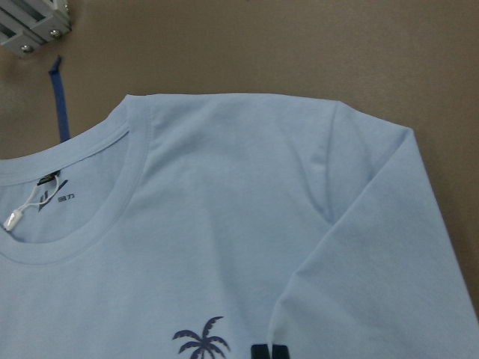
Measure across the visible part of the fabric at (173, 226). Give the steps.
Real size ≈ 32.0 cm
Opposite edges: (16, 226), (444, 226)
Size in the image = 444 − 16 = 428 px
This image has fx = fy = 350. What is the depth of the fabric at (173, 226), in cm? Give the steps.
Depth = focal length × real size ÷ size in the image = 350 × 32.0 ÷ 428 = 26.2 cm
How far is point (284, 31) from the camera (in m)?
0.260
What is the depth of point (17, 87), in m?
0.328
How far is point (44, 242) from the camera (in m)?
0.280
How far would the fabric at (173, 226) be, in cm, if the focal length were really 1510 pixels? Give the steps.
Depth = focal length × real size ÷ size in the image = 1510 × 32.0 ÷ 428 = 112.9 cm
